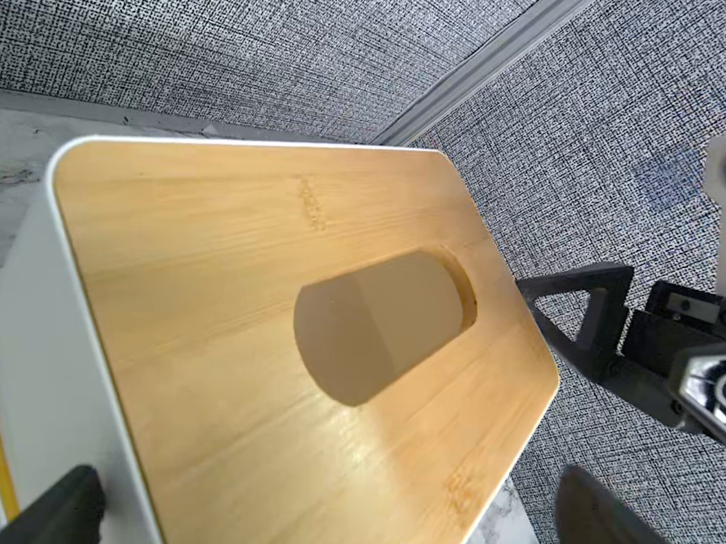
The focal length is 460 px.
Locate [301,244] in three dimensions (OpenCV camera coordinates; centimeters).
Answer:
(-1.9, -0.8, 13.4)

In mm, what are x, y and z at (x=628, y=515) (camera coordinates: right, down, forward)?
(45, 38, 87)

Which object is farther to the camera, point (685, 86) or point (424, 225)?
point (685, 86)

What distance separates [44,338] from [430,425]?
0.354ft

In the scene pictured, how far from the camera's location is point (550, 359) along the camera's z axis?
0.23 metres

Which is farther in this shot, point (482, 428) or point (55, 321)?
point (482, 428)

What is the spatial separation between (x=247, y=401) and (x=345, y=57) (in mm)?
566

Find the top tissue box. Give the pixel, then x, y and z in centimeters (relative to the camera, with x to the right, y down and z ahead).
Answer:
[252, 341], at (-2.7, 1.5, 10.9)

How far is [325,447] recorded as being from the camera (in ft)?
0.36

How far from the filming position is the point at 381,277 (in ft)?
0.55

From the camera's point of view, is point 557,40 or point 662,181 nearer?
point 662,181

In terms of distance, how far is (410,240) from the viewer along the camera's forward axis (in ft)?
0.59

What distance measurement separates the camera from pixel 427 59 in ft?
2.19

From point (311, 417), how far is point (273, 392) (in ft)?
0.04

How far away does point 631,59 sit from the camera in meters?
0.63

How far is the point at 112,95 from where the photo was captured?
0.45 meters

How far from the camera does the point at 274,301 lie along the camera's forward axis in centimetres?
11.9

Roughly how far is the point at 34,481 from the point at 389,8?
0.56 meters
